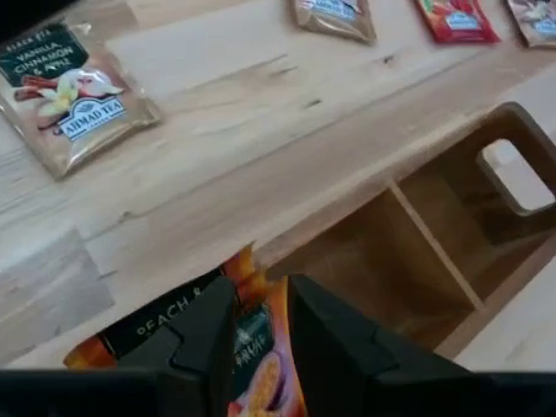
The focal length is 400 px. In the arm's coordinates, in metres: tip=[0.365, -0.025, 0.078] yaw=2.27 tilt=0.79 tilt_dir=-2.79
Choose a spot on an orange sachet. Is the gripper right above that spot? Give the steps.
Orange sachet: at (260, 338)
Going straight down, the gripper lands at: (238, 307)
Offset right in the image ≈ 0.007 m
Offset up in the image ≈ -0.010 m
Image right, in the arm's axes = (cos(yaw), sin(yaw)) = (cos(2.27), sin(2.27)) = (-0.644, 0.765)
Image up, in the arm's axes = (-sin(yaw), cos(yaw)) = (-0.765, -0.644)
Move = offset right × image right + offset up × image up = 0.007 × (-0.644, 0.765) + (-0.010) × (-0.765, -0.644) = (0.003, 0.012) m
Goal = tip + move = (0.365, -0.025) + (0.003, 0.012) = (0.368, -0.013) m
Length of the move = √(0.003² + 0.012²) = 0.012 m
Lined up (within 0.02 m)? 0.012 < 0.02, so yes
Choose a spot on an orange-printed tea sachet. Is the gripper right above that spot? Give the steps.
Orange-printed tea sachet: at (255, 362)
Going straight down, the gripper lands at: (238, 307)
Offset right in the image ≈ 0.006 m
Offset up in the image ≈ -0.017 m
Image right, in the arm's axes = (cos(yaw), sin(yaw)) = (cos(2.27), sin(2.27)) = (-0.644, 0.765)
Image up, in the arm's axes = (-sin(yaw), cos(yaw)) = (-0.765, -0.644)
Move = offset right × image right + offset up × image up = 0.006 × (-0.644, 0.765) + (-0.017) × (-0.765, -0.644) = (0.009, 0.016) m
Goal = tip + move = (0.365, -0.025) + (0.009, 0.016) = (0.374, -0.009) m
Length of the move = √(0.009² + 0.016²) = 0.018 m
Lined up (within 0.02 m)? 0.018 < 0.02, so yes
